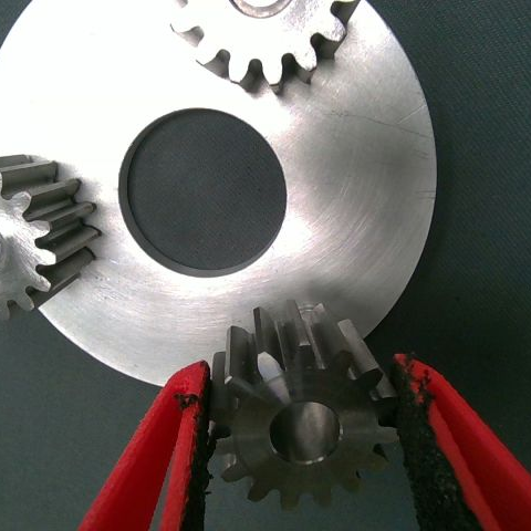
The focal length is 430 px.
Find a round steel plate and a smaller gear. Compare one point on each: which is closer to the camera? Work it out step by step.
Round steel plate: pixel (371, 166), depth ~ 12.3 cm
Smaller gear: pixel (299, 425), depth ~ 9.0 cm
Compare the depths: 9.0 < 12.3
Answer: smaller gear
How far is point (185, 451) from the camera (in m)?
0.07
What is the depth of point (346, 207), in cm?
12.7
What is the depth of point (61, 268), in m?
0.12
